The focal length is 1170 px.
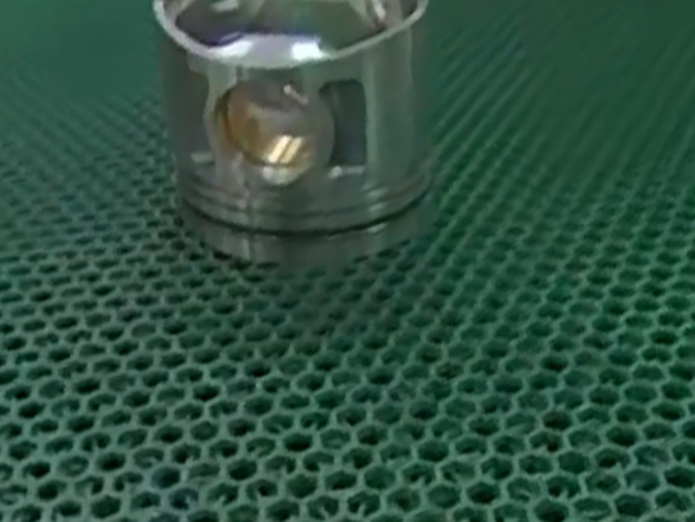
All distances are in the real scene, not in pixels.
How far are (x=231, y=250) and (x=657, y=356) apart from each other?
0.175m

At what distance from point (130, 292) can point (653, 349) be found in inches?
7.85

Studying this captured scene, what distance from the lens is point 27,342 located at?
42.8cm

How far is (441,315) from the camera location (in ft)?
1.417

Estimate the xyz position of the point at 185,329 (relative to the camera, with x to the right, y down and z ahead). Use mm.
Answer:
(-60, 25, 432)

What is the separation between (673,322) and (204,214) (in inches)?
7.40

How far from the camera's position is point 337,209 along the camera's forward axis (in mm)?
458

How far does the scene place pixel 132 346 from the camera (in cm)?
42.6

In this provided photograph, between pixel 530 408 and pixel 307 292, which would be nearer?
pixel 530 408

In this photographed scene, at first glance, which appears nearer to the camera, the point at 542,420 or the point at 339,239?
the point at 542,420

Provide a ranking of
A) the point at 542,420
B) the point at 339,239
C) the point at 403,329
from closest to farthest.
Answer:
the point at 542,420, the point at 403,329, the point at 339,239

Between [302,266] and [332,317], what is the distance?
3.5 centimetres

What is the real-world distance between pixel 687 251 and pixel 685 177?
0.063 metres

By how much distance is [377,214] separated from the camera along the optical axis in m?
0.465

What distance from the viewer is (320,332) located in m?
0.429

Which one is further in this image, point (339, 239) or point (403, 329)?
point (339, 239)

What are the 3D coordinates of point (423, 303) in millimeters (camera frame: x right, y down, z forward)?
(28, 16, 438)

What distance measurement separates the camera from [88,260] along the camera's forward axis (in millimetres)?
485

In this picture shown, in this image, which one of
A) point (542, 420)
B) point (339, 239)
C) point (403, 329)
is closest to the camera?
point (542, 420)

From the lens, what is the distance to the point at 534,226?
482mm

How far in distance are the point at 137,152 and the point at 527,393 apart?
0.250 meters

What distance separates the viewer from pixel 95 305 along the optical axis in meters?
0.451

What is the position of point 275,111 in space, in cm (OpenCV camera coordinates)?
(-3.0, -6.2, 48.5)
